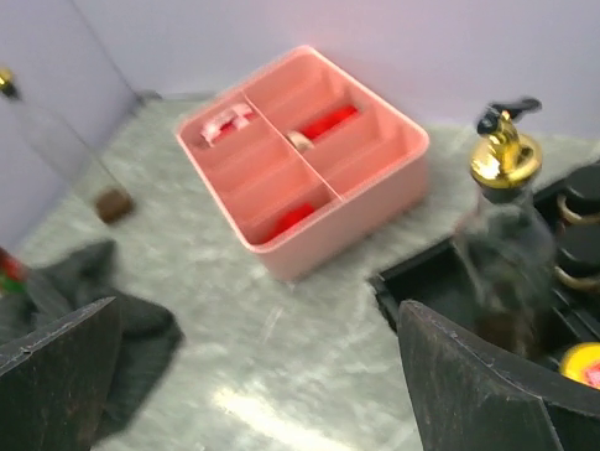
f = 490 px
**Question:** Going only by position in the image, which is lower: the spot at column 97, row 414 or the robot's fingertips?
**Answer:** The spot at column 97, row 414.

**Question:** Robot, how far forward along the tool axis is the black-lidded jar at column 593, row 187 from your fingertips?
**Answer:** 21.7 centimeters.

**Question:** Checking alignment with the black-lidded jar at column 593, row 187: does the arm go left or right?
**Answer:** Right.

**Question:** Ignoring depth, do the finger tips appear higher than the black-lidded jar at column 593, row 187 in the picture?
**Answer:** No.

